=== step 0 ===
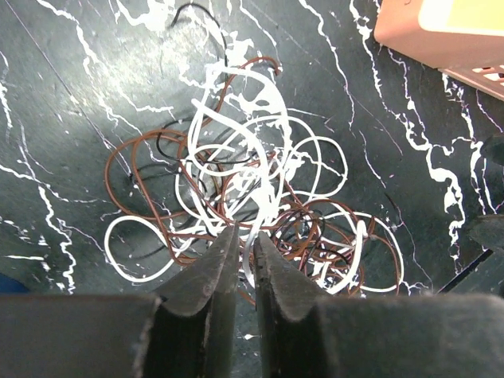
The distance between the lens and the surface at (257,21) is 21.8 cm.
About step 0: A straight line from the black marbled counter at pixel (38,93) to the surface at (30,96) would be 0.4 cm long.
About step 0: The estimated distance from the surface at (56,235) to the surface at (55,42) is 10.8 cm.
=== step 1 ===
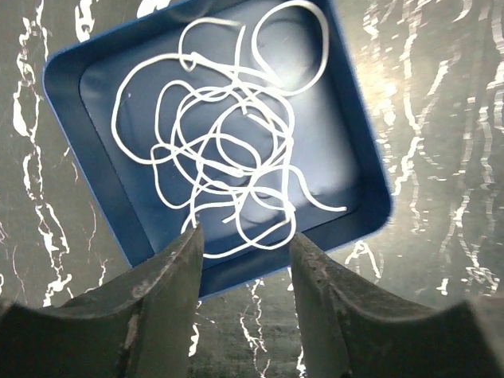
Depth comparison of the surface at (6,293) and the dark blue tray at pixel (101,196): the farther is the surface at (6,293).
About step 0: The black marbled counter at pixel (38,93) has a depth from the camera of 18.3 cm.
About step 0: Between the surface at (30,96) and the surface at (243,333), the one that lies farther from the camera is the surface at (243,333).
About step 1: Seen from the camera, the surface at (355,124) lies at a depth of 25.0 cm.
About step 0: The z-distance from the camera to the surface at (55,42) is 18.2 cm.
